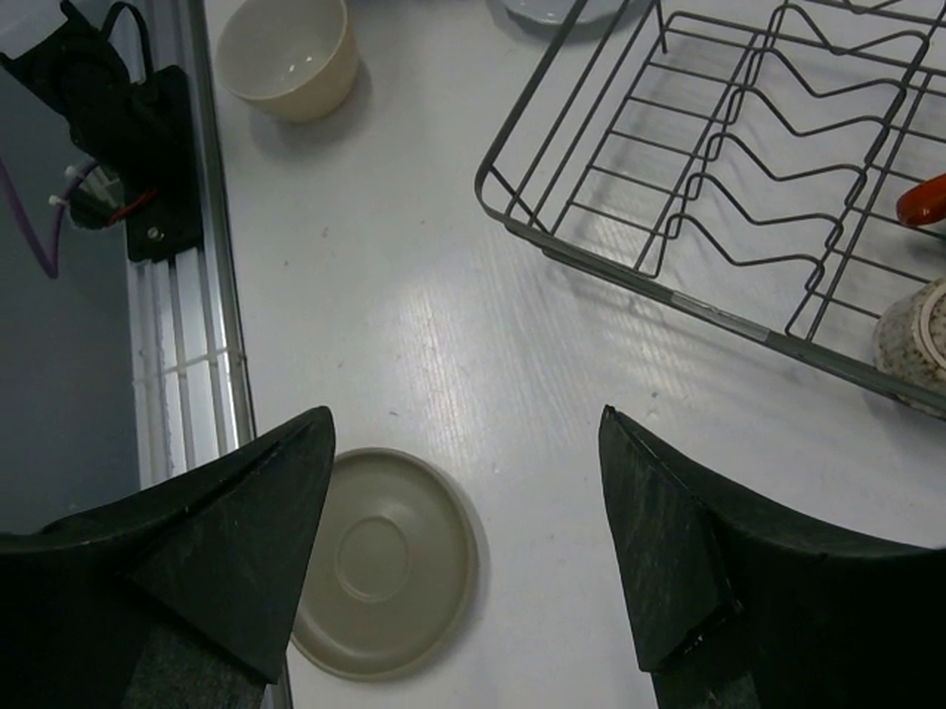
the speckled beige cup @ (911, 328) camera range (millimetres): 288
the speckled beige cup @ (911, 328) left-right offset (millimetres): right 218
